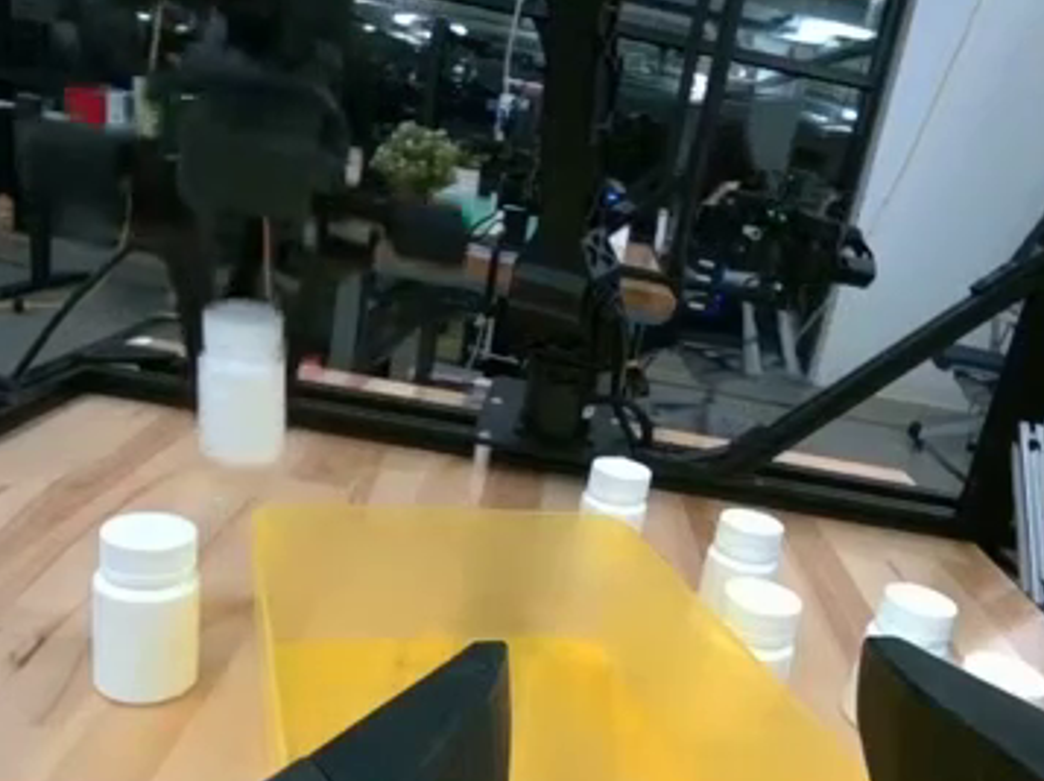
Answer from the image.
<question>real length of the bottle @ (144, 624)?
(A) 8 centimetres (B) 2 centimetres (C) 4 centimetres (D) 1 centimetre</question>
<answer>(A) 8 centimetres</answer>
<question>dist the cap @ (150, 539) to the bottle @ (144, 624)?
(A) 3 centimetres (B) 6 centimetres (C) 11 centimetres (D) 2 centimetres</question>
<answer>(A) 3 centimetres</answer>
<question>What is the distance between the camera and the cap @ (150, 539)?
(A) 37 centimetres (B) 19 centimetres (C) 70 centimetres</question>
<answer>(A) 37 centimetres</answer>
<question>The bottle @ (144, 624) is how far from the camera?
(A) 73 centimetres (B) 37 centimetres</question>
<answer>(B) 37 centimetres</answer>
